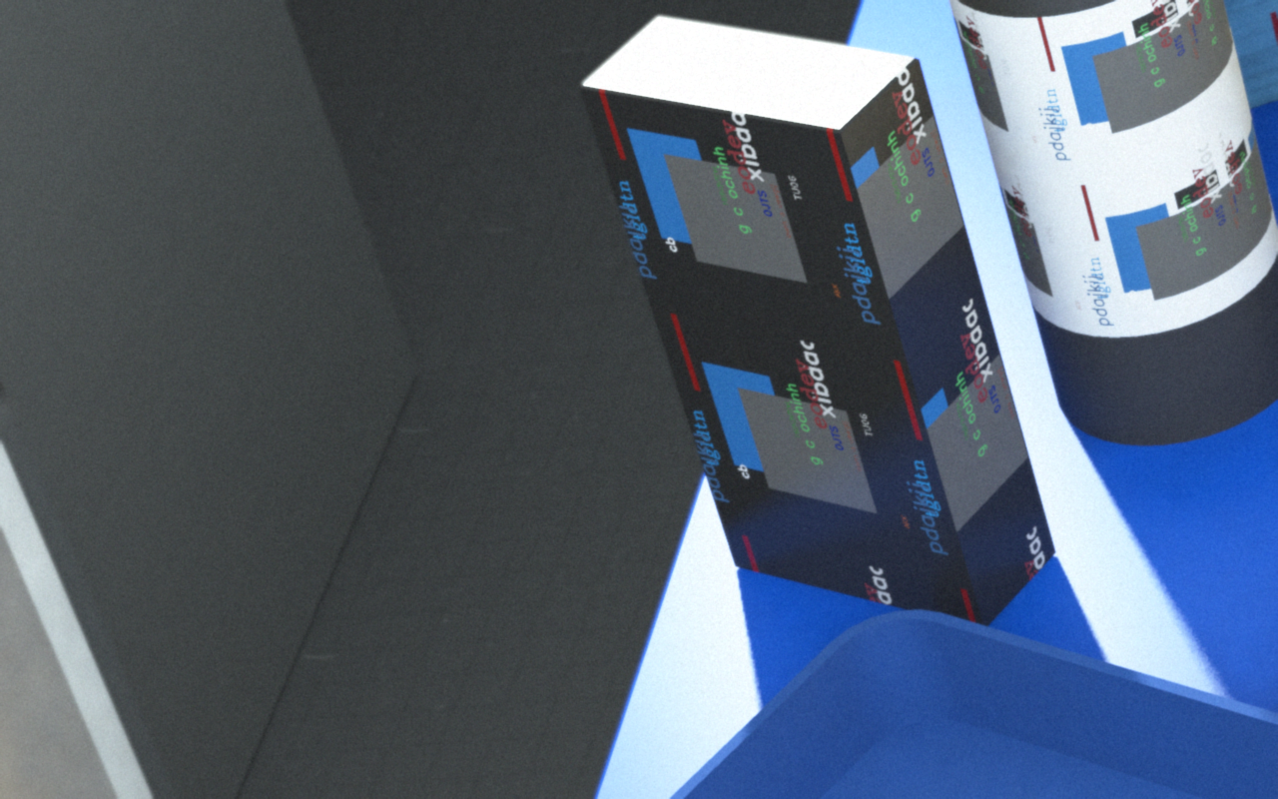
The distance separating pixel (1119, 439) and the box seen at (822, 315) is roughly fourteen centimetres.
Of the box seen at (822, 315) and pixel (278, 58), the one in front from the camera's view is the box seen at (822, 315).
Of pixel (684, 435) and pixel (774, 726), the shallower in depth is pixel (774, 726).
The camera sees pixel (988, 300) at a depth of one hundred forty-seven centimetres.
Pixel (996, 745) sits one hundred twenty-nine centimetres from the camera.
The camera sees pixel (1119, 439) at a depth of one hundred thirty-nine centimetres.
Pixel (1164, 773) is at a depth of one hundred twenty-five centimetres.
